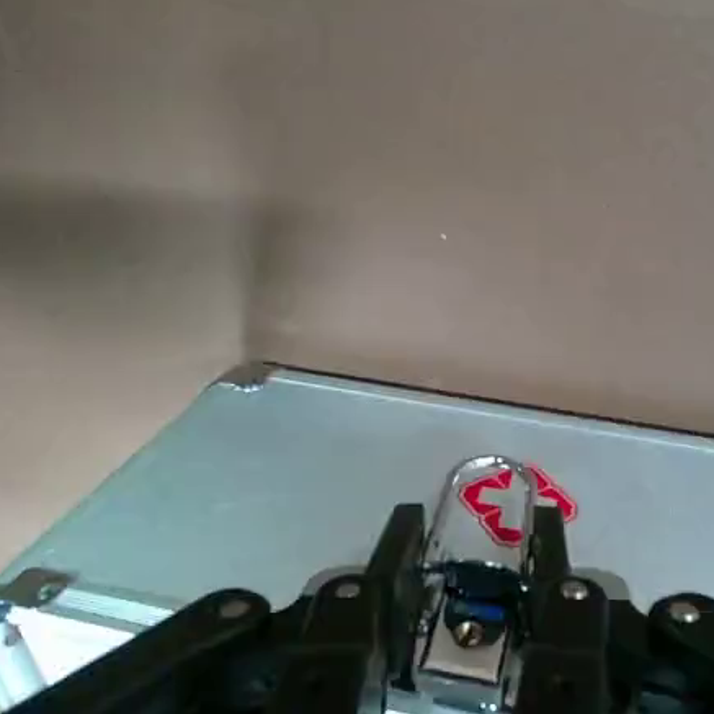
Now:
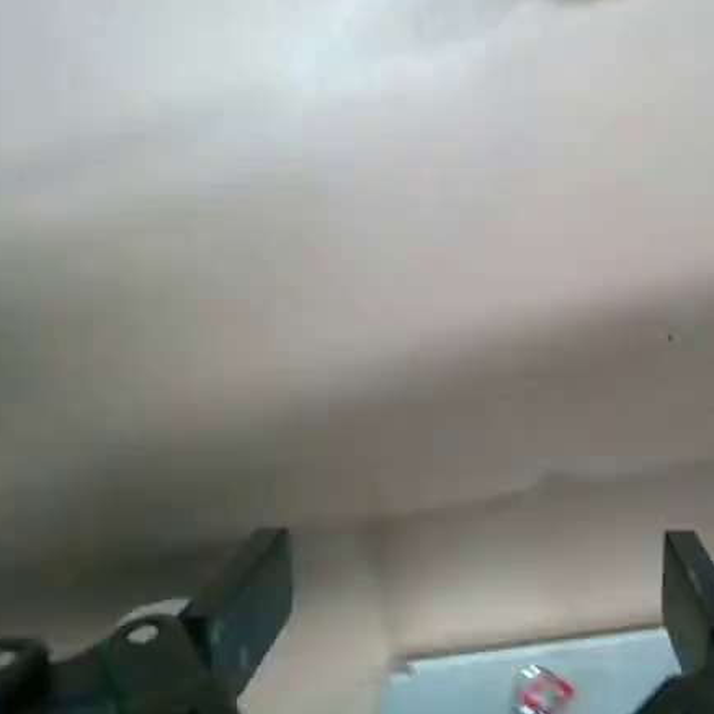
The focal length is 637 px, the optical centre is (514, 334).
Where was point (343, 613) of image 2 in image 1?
[164, 241]
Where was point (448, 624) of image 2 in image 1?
[356, 322]
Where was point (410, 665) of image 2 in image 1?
[267, 372]
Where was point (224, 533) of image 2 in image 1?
out of view
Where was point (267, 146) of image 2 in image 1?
out of view
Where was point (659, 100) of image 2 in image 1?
out of view
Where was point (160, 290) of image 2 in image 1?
out of view
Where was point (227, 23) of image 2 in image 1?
out of view
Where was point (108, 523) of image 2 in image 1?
out of view
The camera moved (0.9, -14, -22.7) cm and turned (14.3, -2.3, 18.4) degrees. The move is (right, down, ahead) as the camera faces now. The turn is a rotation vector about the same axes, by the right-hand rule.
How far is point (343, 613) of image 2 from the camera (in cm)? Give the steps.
Same point in image 1: (164, 241)
Lens distortion: small
Corrected for the turn = (164, 241) rotated by (-14.3, 2.3, -18.4) degrees = (205, 509)
Parallax in x = 205 - 343 = -138 px
Pixels from centre = 205 - 514 = -309 px
Depth = (focal length * move right - pixels from centre * move ahead) / parallax = (637 * 0.9 - (-309) * (-22.7)) / (-138) = (573.3 - 7014.3) / (-138) = -6441 / (-138) = 46.7 cm
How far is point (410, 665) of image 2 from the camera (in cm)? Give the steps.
Same point in image 1: (267, 372)
Lens distortion: small
Corrected for the turn = (267, 372) rotated by (-14.3, 2.3, -18.4) degrees = (333, 611)
Parallax in x = 333 - 410 = -77 px
Pixels from centre = 333 - 514 = -181 px
Depth = (focal length * move right - pixels from centre * move ahead) / parallax = (637 * 0.9 - (-181) * (-22.7)) / (-77) = (573.3 - 4108.7) / (-77) = -3535.4 / (-77) = 45.9 cm
